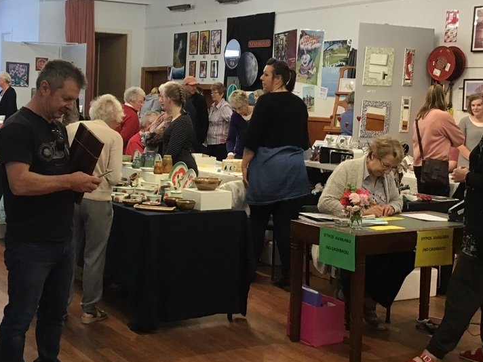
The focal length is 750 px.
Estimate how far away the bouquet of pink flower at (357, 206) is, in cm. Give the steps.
Opposite edges: (355, 187), (355, 223)
Real size ≈ 19.9 cm
Size in the image = 223 - 187 = 36 px
Depth = focal length · real size / size in the image = 750 · 19.9 / 36 = 414.6 cm
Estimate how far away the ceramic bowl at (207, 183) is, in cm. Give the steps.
Opposite edges: (194, 181), (220, 182)
Real size ≈ 16.6 cm
Size in the image = √((220 - 194)² + (182 - 181)²) = 26 px
Depth = focal length · real size / size in the image = 750 · 16.6 / 26 = 478.8 cm
